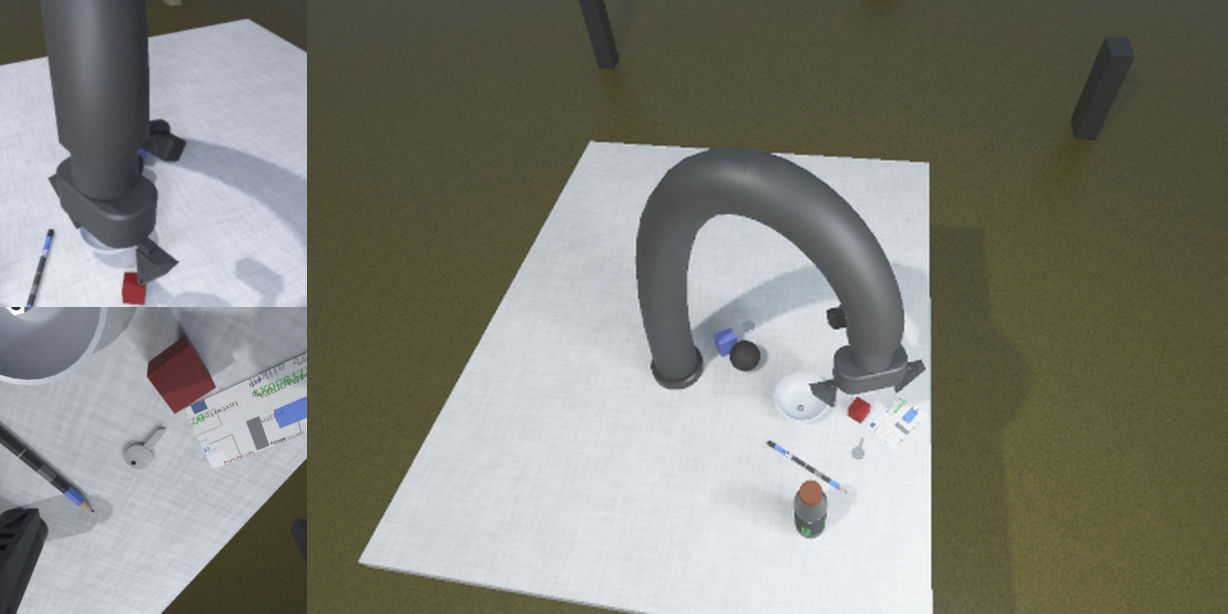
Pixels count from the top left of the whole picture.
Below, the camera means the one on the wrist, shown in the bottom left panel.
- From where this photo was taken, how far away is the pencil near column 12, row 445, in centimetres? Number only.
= 20.4
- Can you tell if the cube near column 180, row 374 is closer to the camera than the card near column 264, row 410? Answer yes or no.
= Yes.
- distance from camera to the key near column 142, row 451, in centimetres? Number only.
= 20.9
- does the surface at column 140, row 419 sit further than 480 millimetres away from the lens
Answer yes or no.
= No.
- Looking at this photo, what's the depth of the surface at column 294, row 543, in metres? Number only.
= 1.308
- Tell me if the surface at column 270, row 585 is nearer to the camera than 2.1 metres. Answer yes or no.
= Yes.
